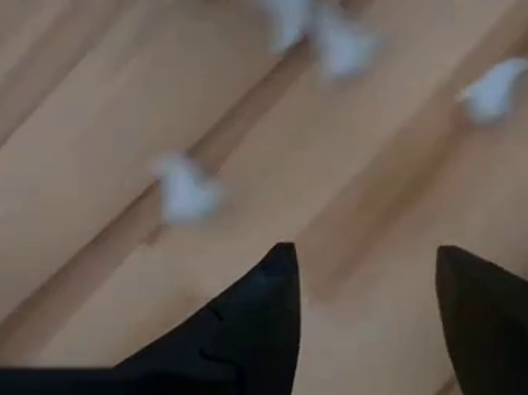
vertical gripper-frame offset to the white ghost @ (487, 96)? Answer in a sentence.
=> Jog 2.2 centimetres up.
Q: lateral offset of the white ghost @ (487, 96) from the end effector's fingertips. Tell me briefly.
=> Should be 4.9 centimetres right.
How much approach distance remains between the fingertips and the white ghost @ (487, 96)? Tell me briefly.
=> Estimated 9.8 centimetres.
